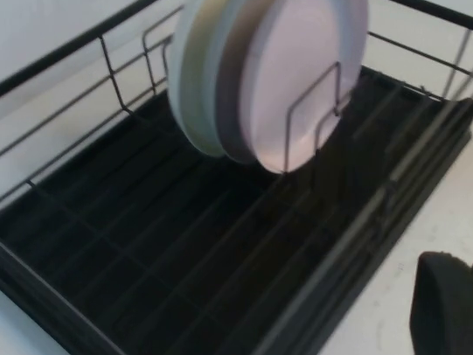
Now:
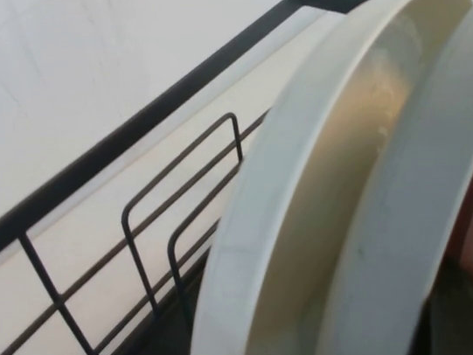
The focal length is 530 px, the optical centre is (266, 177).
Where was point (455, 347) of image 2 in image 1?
on the gripper
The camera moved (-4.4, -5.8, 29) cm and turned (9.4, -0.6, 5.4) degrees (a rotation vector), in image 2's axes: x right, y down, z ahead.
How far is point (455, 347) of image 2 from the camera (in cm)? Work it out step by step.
Match in image 1: it moves with the camera, so can't triangulate
Estimated depth ≈ 8.0 cm
